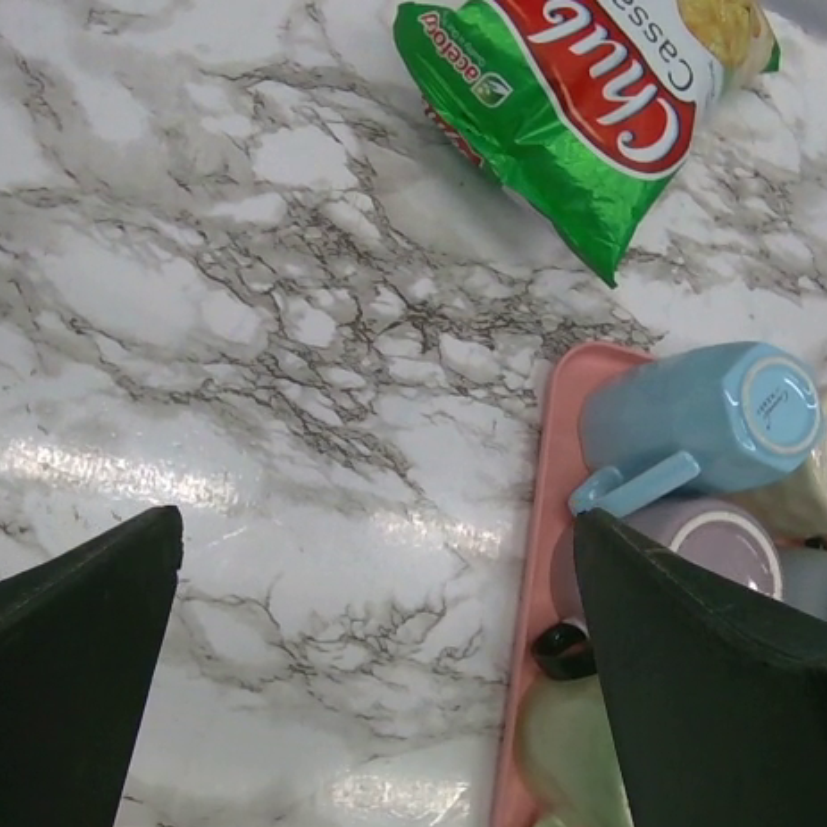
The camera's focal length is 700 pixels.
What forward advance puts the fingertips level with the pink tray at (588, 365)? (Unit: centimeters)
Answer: 22.4
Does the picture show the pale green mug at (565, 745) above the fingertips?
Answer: no
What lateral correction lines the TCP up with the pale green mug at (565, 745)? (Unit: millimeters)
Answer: 83 to the right
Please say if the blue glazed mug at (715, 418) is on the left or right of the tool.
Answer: right
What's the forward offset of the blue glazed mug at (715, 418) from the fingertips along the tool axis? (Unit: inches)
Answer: 5.2
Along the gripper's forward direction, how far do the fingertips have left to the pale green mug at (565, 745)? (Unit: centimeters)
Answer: 1.9
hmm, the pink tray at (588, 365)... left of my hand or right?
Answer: right
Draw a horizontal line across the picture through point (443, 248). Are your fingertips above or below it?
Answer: below
